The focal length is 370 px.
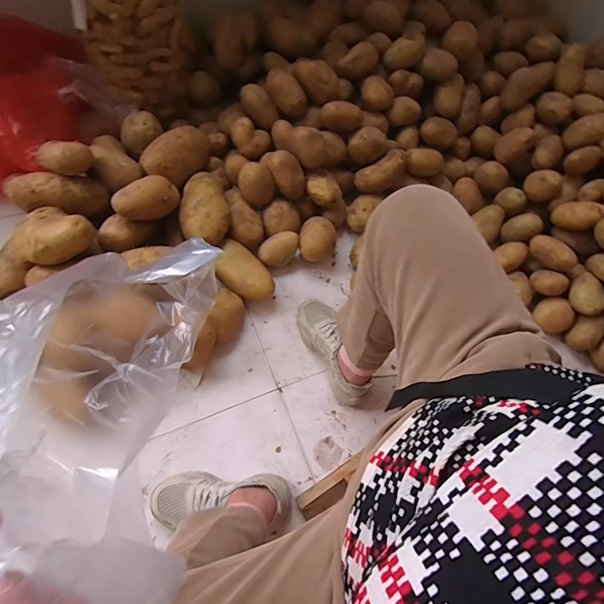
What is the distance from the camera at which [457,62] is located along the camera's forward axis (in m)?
0.989

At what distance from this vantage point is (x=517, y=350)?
0.405 m

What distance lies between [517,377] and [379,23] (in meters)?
1.023

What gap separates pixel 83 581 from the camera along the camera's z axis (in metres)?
0.208

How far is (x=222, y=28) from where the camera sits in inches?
38.22

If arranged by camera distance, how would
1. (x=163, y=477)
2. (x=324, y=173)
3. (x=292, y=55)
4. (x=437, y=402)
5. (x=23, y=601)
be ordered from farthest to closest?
(x=292, y=55) > (x=324, y=173) > (x=163, y=477) > (x=437, y=402) > (x=23, y=601)

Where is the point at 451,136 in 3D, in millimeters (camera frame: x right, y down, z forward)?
(405, -447, 1008)

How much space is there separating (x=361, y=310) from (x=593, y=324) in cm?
66.6

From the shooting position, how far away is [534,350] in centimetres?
40.8

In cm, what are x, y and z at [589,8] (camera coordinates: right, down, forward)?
(90.1, -92.2, 117.1)

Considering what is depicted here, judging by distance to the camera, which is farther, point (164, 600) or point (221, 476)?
point (221, 476)

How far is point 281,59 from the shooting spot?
39.41 inches

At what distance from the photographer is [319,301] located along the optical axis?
880mm

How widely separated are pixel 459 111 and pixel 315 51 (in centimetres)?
43.3

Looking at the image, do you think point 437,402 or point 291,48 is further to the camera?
point 291,48

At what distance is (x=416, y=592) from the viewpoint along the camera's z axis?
18.5 centimetres

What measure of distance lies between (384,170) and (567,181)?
0.501 meters

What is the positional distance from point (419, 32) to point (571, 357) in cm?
90.8

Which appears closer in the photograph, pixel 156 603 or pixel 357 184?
pixel 156 603

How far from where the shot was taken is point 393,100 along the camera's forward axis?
3.172 ft

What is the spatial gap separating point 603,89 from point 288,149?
2.892 ft

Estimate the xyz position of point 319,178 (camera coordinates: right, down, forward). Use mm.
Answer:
(42, -301, 907)

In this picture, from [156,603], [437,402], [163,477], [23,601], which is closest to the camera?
[23,601]
